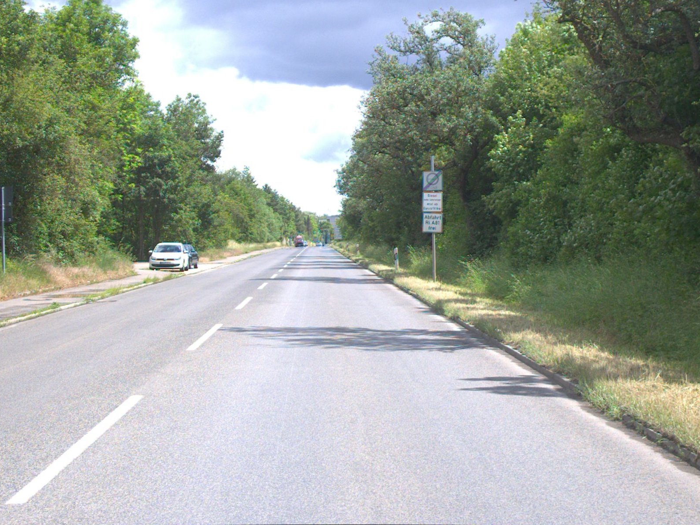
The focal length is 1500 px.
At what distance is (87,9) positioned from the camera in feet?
201

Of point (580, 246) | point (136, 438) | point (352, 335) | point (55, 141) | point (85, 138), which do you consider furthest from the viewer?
point (85, 138)

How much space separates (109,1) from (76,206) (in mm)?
9324

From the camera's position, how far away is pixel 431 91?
54191 mm

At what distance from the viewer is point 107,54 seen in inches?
2386

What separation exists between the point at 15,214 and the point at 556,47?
20973mm

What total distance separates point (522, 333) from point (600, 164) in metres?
19.8

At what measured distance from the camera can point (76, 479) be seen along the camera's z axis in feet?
30.8

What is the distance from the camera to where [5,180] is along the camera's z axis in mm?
47306

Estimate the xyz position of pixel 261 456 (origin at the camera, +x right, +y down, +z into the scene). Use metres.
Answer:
(-0.61, 1.33, 10.36)

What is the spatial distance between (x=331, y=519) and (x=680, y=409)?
4.40 m

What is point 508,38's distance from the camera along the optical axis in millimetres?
54674

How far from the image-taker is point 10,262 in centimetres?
4481

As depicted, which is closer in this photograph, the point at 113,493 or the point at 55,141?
the point at 113,493

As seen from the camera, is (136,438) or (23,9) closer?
(136,438)

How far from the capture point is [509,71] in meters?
51.3

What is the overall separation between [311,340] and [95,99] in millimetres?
39742

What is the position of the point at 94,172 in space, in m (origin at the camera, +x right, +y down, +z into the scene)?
(-8.94, -3.12, 52.28)

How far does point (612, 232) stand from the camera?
119 ft

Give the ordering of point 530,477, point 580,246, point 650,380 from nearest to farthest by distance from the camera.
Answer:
point 530,477, point 650,380, point 580,246

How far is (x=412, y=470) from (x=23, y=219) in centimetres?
4326

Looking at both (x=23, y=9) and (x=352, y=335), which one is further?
(x=23, y=9)

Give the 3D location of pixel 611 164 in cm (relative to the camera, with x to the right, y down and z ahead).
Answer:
(654, -244, 3748)
